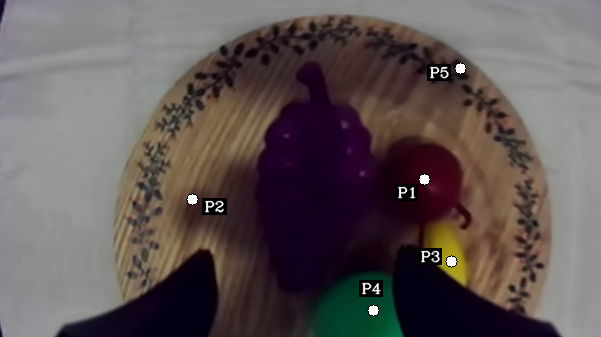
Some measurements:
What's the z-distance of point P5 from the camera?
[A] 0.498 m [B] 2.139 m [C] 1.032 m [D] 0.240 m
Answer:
D
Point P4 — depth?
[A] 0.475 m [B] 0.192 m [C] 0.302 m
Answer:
B
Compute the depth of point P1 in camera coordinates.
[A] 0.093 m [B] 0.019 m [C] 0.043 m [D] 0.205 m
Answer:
D
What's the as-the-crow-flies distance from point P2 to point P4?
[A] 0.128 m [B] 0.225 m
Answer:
A
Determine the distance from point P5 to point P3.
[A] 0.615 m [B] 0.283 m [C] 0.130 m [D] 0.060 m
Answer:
C
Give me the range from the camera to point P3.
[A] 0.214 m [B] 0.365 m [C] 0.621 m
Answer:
A
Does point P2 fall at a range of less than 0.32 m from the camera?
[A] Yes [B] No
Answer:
A
